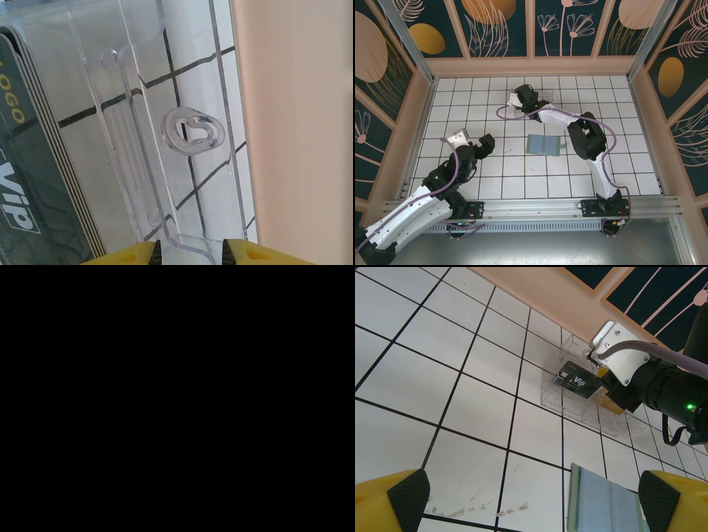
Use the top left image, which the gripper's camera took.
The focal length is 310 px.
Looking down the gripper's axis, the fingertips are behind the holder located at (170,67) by 158 mm.
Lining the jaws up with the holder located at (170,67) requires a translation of 14 mm left and 20 mm up.
